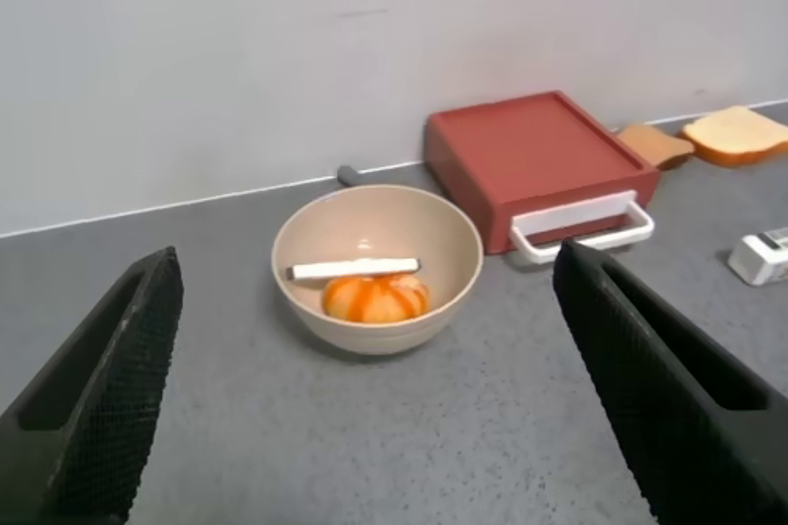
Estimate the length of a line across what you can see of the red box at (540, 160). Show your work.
True span ≈ 20.7 cm
Edges: (446, 190), (613, 137)
Span in the image = sqrt((613 - 446)^2 + (190 - 137)^2) = 175 px
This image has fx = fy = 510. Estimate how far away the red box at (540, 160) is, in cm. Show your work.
Depth = focal length * true span / span in the image = 510 * 20.7 / 175 = 60.3 cm
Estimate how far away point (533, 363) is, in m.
0.491
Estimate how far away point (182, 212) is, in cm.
71.1
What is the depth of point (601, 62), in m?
0.695
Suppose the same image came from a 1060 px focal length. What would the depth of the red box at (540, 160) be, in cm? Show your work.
Depth = focal length * true span / span in the image = 1060 * 20.7 / 175 = 125.4 cm
